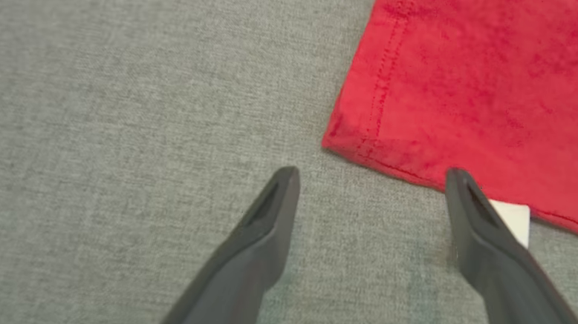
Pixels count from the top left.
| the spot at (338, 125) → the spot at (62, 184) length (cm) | 9.5 |
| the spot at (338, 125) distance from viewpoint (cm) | 13.6 |
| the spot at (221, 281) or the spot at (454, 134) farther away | spot at (454, 134) |
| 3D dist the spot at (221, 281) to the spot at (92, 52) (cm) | 12.4 |
